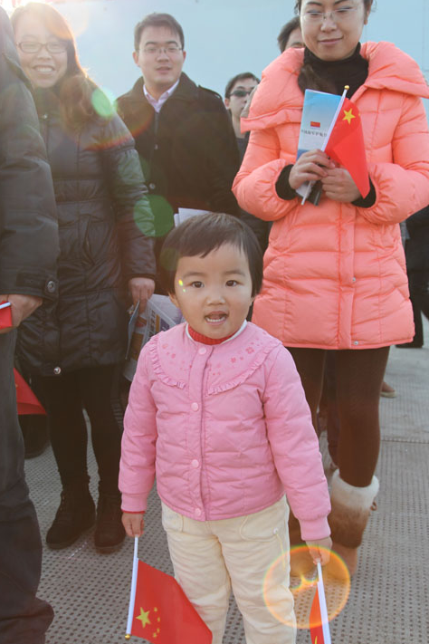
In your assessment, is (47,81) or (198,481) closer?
(198,481)

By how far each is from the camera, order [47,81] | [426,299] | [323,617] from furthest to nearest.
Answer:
[426,299], [47,81], [323,617]

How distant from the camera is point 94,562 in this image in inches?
80.4

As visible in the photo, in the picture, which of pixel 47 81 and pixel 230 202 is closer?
pixel 47 81

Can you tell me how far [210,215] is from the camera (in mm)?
1287

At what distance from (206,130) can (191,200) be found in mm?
302

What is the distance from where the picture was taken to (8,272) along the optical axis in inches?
53.2

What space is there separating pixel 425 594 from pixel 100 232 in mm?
1548

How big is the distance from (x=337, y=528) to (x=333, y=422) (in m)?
0.93

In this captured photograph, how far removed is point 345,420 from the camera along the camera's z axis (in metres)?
1.82

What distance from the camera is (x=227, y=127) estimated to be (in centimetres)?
275

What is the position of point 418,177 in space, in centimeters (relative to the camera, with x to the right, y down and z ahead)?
(56, -39, 168)

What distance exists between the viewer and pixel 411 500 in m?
2.47

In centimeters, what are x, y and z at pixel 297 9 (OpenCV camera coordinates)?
(24, -91, 182)

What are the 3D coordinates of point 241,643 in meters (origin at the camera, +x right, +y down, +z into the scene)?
(0.07, 0.88, 1.65)

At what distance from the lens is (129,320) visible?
2190 millimetres

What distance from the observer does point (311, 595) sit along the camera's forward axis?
1.85m

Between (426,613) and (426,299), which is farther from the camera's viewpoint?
(426,299)

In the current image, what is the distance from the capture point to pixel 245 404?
121cm

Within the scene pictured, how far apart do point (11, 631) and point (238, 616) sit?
64 cm

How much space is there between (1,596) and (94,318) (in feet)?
2.96

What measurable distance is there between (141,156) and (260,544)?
1.88 m

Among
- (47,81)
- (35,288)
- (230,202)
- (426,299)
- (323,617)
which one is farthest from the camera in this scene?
(426,299)
